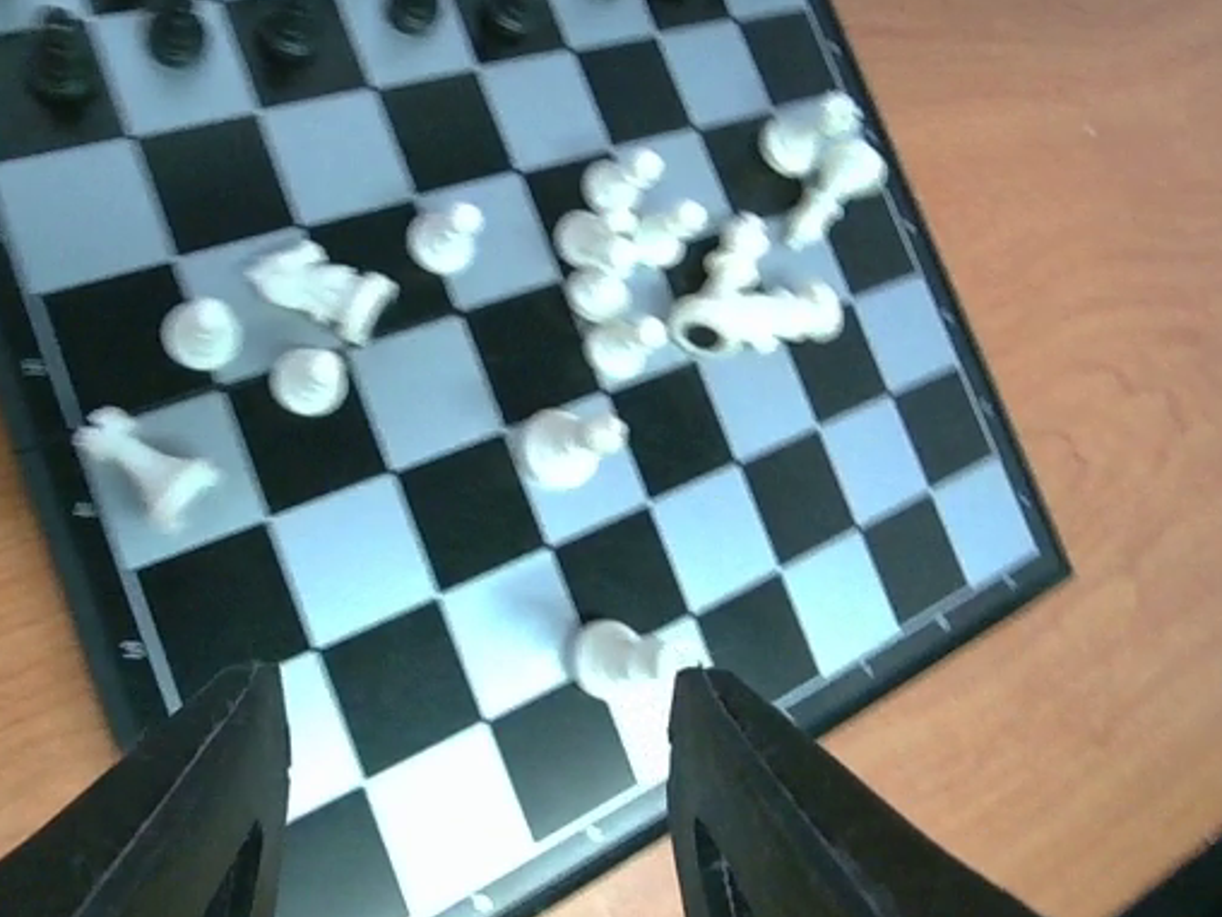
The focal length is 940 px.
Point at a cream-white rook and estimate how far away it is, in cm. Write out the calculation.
Location: (797, 138)
Edge pixels: (768, 162), (849, 98)
Apparent size = √((849 - 768)² + (162 - 98)²) = 103 px
Physical size ≈ 2.9 cm
Distance from the camera = focal length · physical size / apparent size = 940 · 2.9 / 103 = 26.5 cm
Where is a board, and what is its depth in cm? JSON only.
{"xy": [816, 513], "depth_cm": 26.9}
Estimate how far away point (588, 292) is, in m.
0.25
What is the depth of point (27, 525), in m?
0.21
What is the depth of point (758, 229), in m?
0.27
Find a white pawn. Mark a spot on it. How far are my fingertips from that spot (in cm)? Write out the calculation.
Where the fingertips would meet: pixel (481, 723), depth ≈ 9.5 cm
White pawn: pixel (309, 379), depth ≈ 21.6 cm
Forward = object depth - fingertip depth = 21.6 - 9.5 = 12.1 cm
Right of the fingertips ≈ -3.9 cm
Down from the fingertips ≈ -3.6 cm
Total distance = √(forward² + right² + down²) = √(12.1² + (-3.9)² + (-3.6)²) = 13.2 cm
